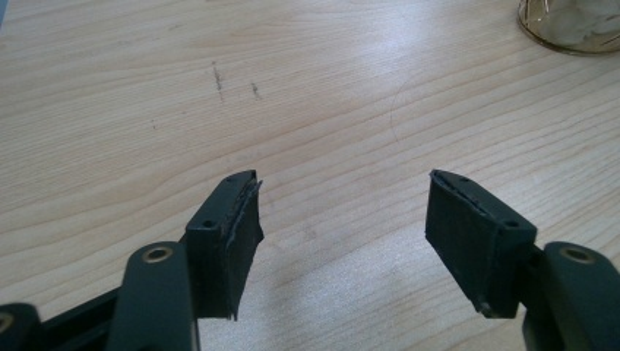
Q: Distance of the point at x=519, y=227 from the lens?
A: 6.9 cm
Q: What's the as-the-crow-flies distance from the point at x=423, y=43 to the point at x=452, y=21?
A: 3.4 cm
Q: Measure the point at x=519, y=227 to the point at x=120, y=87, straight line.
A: 23.2 cm
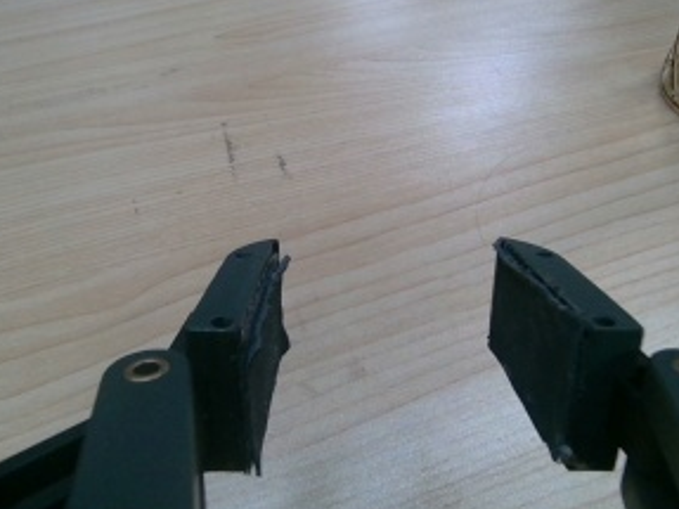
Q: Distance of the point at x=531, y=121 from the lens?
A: 23.6 cm
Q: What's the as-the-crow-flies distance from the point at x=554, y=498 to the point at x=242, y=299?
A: 11.0 cm
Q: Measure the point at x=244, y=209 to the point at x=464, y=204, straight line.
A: 8.9 cm
